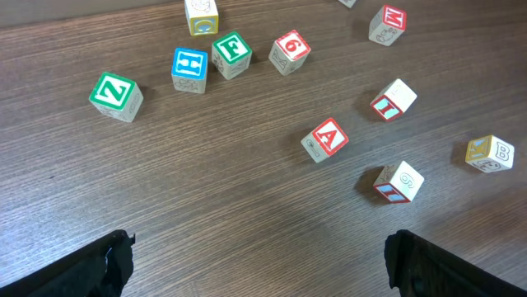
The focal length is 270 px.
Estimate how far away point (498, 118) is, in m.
0.348
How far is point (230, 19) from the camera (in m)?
0.311
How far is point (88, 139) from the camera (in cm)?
24.7
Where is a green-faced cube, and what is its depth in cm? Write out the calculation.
Position in the image: (231, 49)
Opposite edges: (220, 40), (243, 70)
Span in the image = √((243 − 220)² + (70 − 40)²) = 38 px
True span ≈ 3.8 cm
Distance = focal length × true span / span in the image = 270 × 3.8 / 38 = 27.0 cm
